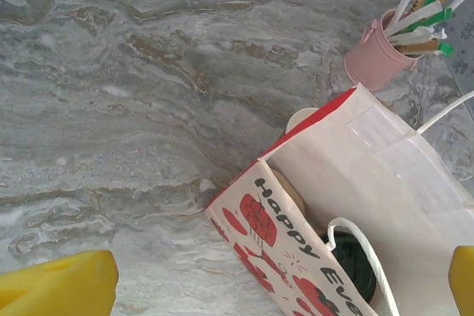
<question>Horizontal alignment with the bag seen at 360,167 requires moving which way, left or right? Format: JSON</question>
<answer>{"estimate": "right"}</answer>
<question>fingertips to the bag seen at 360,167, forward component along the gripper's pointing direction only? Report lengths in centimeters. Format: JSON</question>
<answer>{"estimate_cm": 22.7}</answer>
